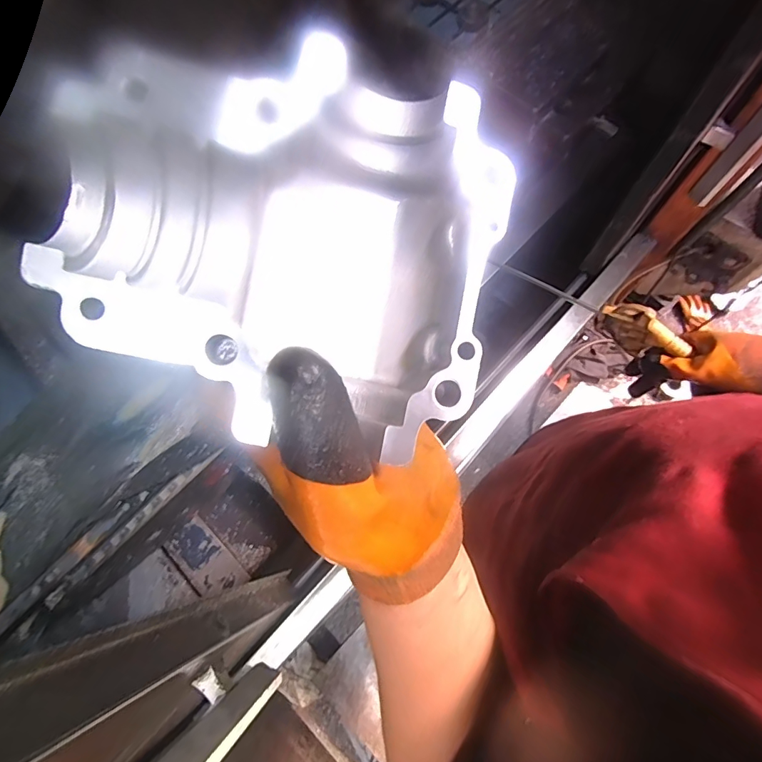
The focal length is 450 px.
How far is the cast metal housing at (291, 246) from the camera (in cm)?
17.5
